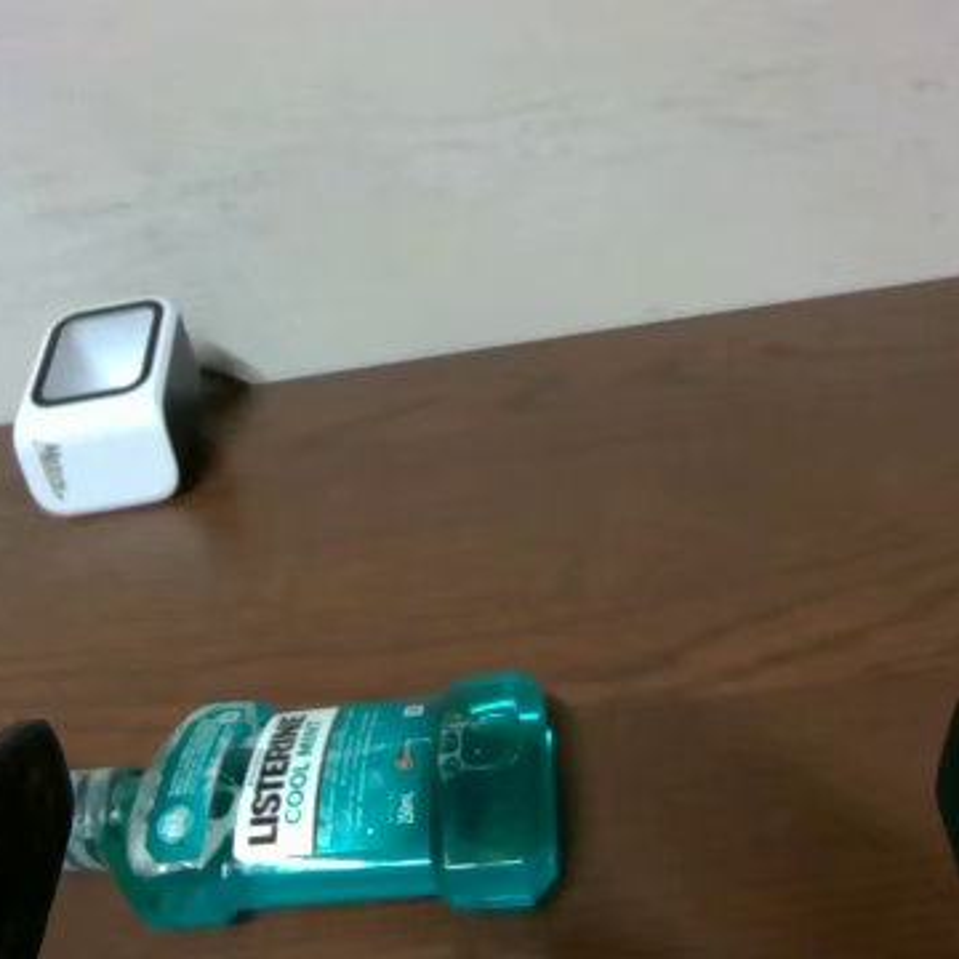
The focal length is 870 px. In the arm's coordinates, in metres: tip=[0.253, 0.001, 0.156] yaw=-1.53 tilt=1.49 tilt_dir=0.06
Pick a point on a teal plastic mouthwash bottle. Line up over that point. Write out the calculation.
Teal plastic mouthwash bottle: at (376, 800)
Going straight down, the gripper lands: below the image
Error right in the image ≈ -0.054 m
Error up in the image ≈ 0.106 m
Image right, in the arm's axes = (cos(yaw), sin(yaw)) = (cos(-1.53), sin(-1.53)) = (0.041, -0.999)
Image up, in the arm's axes = (-sin(yaw), cos(yaw)) = (0.999, 0.041)
Move = error right * image right + error up * image up = -0.054 * (0.041, -0.999) + 0.106 * (0.999, 0.041) = (0.104, 0.058) m
Target = tip + move = (0.253, 0.001) + (0.104, 0.058) = (0.357, 0.059) m
Length of the move = sqrt(0.104^2 + 0.058^2) = 0.119 m
Lined up already (within 0.02 m)? 0.119 >= 0.02, so no
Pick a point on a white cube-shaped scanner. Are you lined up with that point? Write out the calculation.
White cube-shaped scanner: at (110, 408)
Going straight down, the gripper lands: below the image
Error right in the image ≈ -0.226 m
Error up in the image ≈ 0.359 m
Image right, in the arm's axes = (cos(yaw), sin(yaw)) = (cos(-1.53), sin(-1.53)) = (0.041, -0.999)
Image up, in the arm's axes = (-sin(yaw), cos(yaw)) = (0.999, 0.041)
Move = error right * image right + error up * image up = -0.226 * (0.041, -0.999) + 0.359 * (0.999, 0.041) = (0.349, 0.240) m
Target = tip + move = (0.253, 0.001) + (0.349, 0.240) = (0.602, 0.241) m
Length of the move = sqrt(0.349^2 + 0.240^2) = 0.424 m
Lined up (within 0.02 m)? 0.424 >= 0.02, so no
